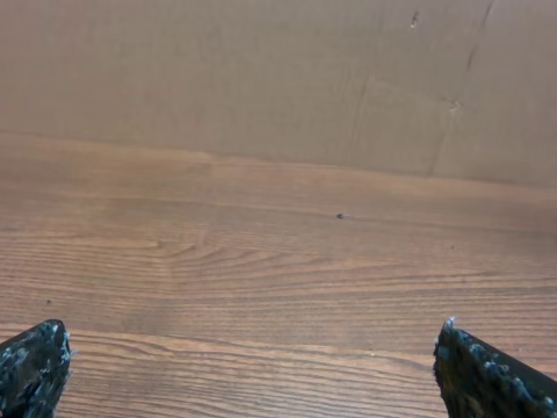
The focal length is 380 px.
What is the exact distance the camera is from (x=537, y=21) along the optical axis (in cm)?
54.6

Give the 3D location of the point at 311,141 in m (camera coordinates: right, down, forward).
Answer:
(0.053, -0.110, 0.617)

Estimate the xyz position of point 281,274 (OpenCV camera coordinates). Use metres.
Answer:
(0.002, 0.065, 0.373)

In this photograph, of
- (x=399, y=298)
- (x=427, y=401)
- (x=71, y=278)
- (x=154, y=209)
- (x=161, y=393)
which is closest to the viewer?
(x=161, y=393)

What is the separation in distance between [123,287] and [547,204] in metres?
0.626

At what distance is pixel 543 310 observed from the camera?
0.382 meters

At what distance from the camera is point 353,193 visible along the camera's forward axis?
0.554m

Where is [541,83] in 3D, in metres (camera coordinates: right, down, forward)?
(0.397, -0.191, 0.587)

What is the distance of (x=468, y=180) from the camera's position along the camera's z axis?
650 millimetres

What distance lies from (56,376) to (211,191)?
0.422m

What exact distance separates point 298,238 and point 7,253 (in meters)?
0.295

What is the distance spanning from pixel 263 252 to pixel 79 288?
0.590ft

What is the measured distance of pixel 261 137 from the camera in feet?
2.000

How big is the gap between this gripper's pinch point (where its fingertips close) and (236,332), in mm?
221

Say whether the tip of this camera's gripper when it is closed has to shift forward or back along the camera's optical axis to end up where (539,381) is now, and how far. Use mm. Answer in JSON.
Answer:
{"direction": "back", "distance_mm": 26}

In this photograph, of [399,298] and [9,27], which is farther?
[9,27]

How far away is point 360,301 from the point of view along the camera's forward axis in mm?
356

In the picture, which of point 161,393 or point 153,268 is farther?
point 153,268

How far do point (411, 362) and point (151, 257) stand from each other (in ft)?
0.826

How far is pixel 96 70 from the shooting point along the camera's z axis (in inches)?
21.59

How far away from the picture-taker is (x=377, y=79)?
576 mm

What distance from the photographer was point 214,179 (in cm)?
53.3

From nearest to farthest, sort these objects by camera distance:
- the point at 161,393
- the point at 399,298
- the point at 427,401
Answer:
1. the point at 161,393
2. the point at 427,401
3. the point at 399,298

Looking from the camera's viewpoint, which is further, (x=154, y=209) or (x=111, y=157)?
(x=111, y=157)

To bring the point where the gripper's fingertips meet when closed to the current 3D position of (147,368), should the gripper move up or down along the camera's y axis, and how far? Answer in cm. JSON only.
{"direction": "down", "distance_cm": 8.0}

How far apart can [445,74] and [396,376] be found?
0.465 meters

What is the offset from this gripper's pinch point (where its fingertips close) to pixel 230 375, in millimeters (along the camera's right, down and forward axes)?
(-29, 86, 174)
